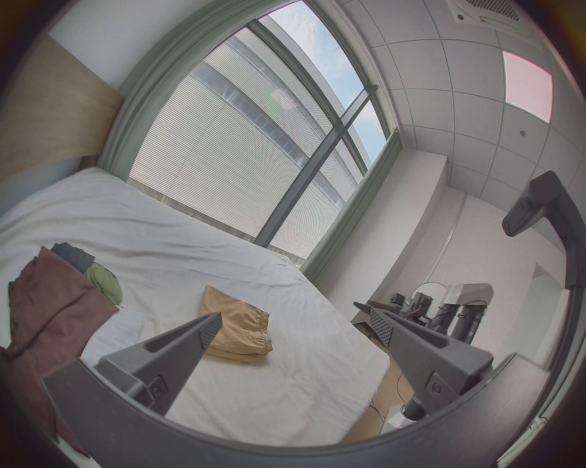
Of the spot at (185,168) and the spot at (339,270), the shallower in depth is the spot at (185,168).
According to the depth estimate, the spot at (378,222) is 2.1 m from the camera.
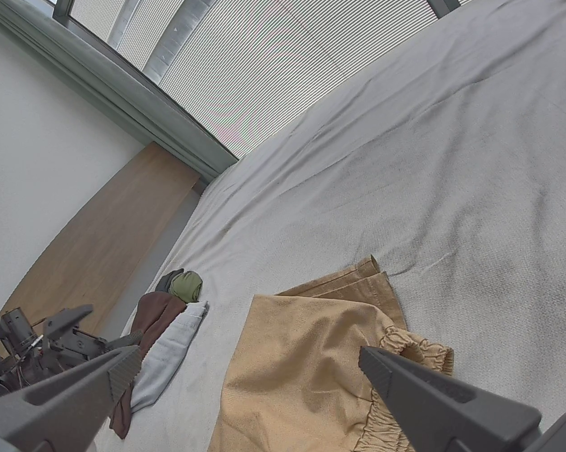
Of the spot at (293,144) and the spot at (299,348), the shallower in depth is the spot at (299,348).
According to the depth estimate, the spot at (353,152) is 0.5 m from the camera.
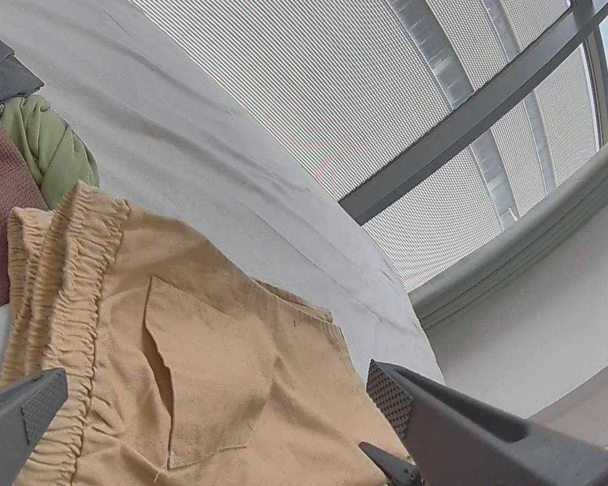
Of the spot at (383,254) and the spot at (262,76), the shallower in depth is the spot at (262,76).
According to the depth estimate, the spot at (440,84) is 1.3 m from the camera.
